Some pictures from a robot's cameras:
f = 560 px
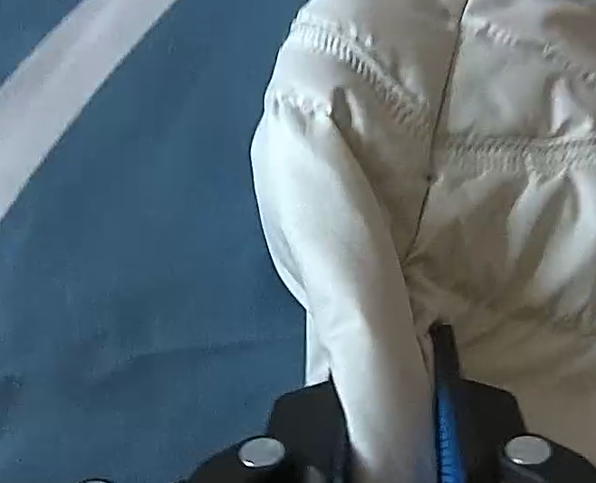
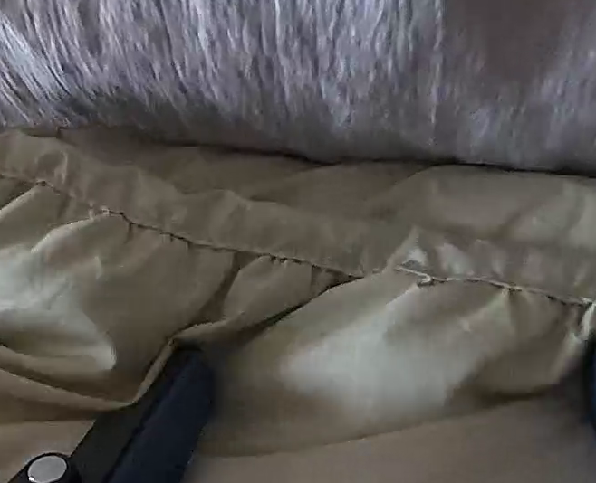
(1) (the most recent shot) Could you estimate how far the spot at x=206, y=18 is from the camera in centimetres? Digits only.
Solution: 13.0
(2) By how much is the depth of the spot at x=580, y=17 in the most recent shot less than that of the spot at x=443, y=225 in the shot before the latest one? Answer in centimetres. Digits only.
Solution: 3.9
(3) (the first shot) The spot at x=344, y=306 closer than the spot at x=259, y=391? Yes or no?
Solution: Yes
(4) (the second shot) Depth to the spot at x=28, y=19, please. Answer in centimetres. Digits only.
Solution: 14.0
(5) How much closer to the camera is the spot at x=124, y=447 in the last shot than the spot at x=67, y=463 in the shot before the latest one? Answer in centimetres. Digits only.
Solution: 5.6
